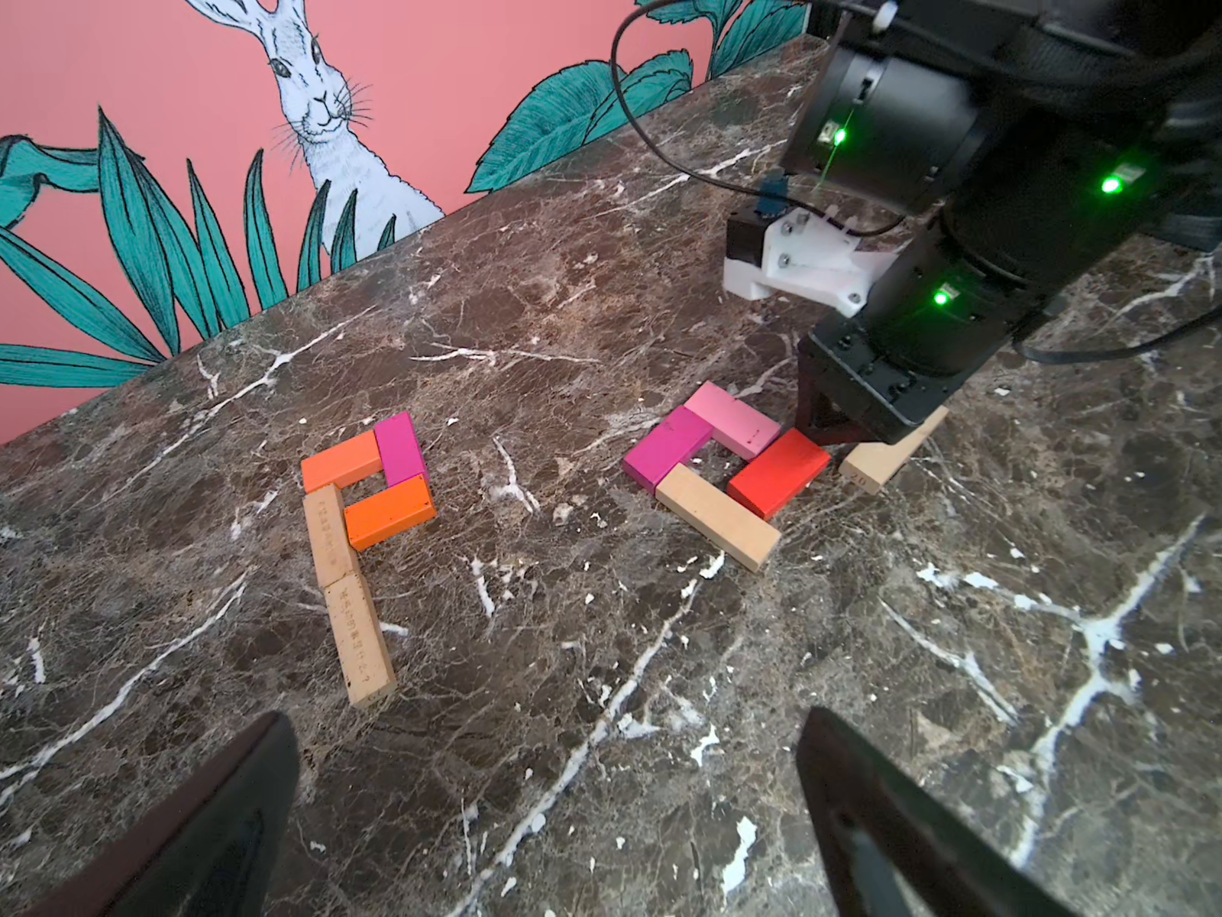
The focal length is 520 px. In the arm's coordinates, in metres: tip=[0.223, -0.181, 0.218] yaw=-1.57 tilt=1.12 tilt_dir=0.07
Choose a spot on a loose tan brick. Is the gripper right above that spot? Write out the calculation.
Loose tan brick: at (873, 463)
Going straight down, the gripper lands at: (602, 814)
Gap right in the image ≈ 0.183 m
Gap up in the image ≈ 0.168 m
Image right, in the arm's axes = (cos(yaw), sin(yaw)) = (cos(-1.57), sin(-1.57)) = (0.001, -1.000)
Image up, in the arm's axes = (-sin(yaw), cos(yaw)) = (1.000, 0.001)
Move = gap right × image right + gap up × image up = 0.183 × (0.001, -1.000) + 0.168 × (1.000, 0.001) = (0.168, -0.183) m
Target = tip + move = (0.223, -0.181) + (0.168, -0.183) = (0.391, -0.364) m
Distance to move = √(0.168² + (-0.183)²) = 0.248 m
Lined up (within 0.02 m)? 0.248 ≥ 0.02, so no
